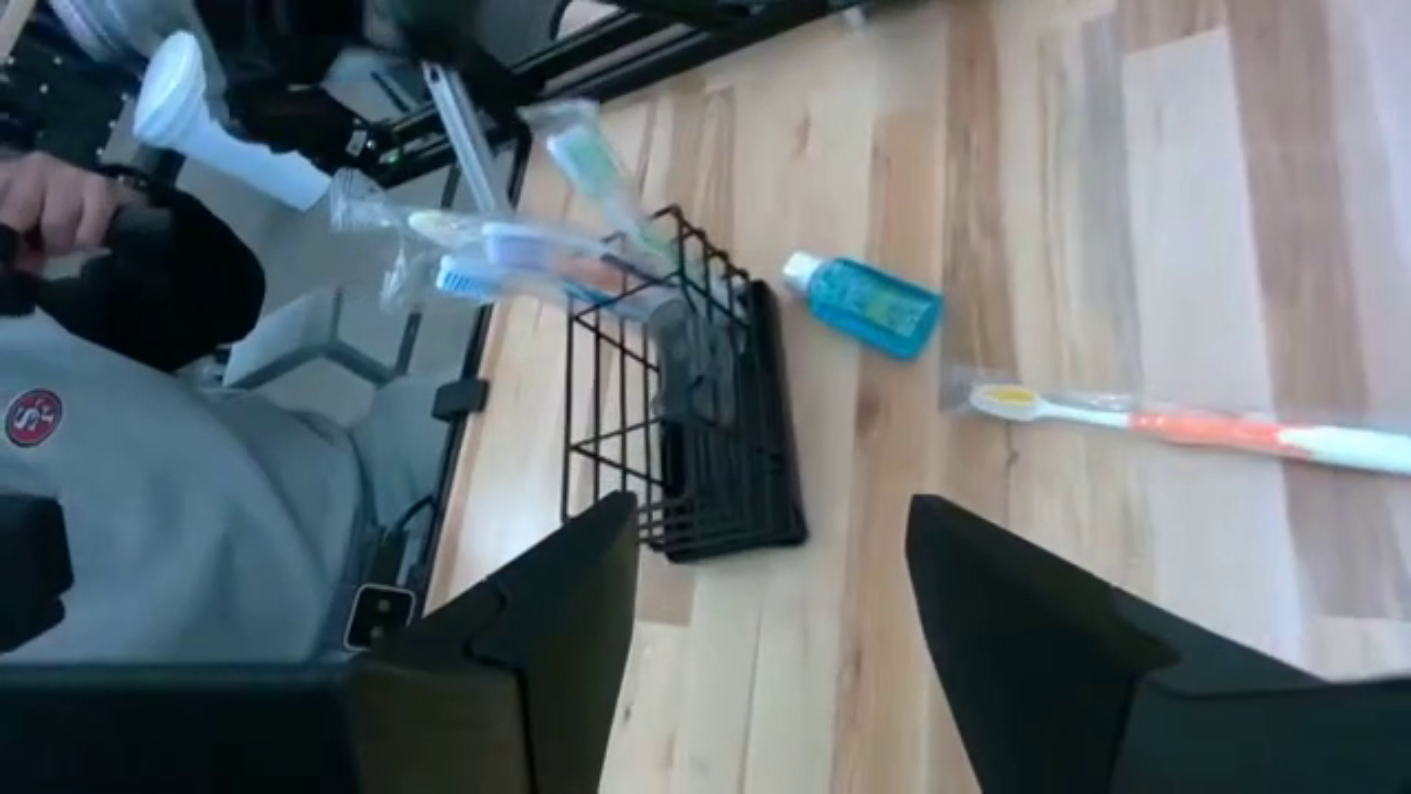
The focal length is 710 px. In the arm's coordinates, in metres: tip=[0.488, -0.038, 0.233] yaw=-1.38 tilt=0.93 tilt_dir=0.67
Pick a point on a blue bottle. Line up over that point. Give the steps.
Blue bottle: at (885, 309)
Where the gripper would land: (1039, 652)
Gap right in the picture ≈ -0.040 m
Gap up in the picture ≈ 0.166 m
Picture right, in the arm's axes = (cos(yaw), sin(yaw)) = (cos(-1.38), sin(-1.38)) = (0.190, -0.982)
Picture up, in the arm's axes = (-sin(yaw), cos(yaw)) = (0.982, 0.190)
Move = gap right × picture right + gap up × picture up = -0.040 × (0.190, -0.982) + 0.166 × (0.982, 0.190) = (0.155, 0.071) m
Goal = tip + move = (0.488, -0.038) + (0.155, 0.071) = (0.643, 0.033) m
Length of the move = √(0.155² + 0.071²) = 0.170 m
Lined up before the move (within 0.02 m)? 0.170 ≥ 0.02, so no
